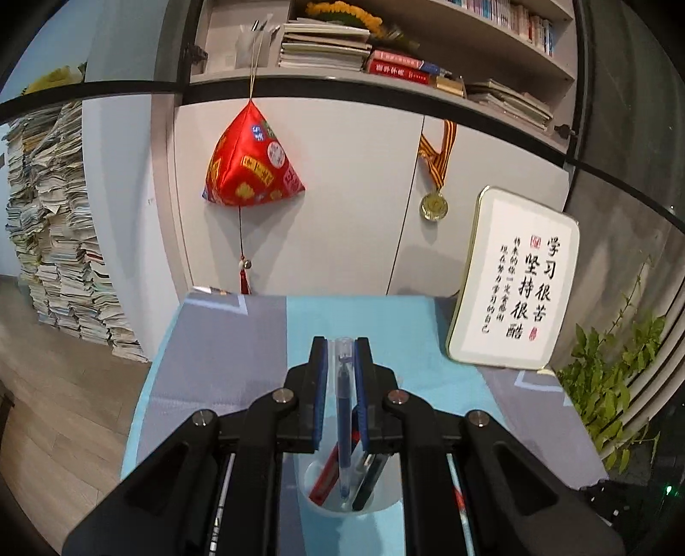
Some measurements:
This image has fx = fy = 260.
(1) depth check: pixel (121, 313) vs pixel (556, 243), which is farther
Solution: Pixel (121, 313)
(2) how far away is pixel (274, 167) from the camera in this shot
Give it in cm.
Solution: About 40.2 centimeters
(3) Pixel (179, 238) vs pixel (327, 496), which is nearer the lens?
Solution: Pixel (327, 496)
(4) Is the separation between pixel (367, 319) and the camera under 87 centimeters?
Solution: Yes
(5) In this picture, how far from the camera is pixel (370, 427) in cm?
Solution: About 7.1 centimeters
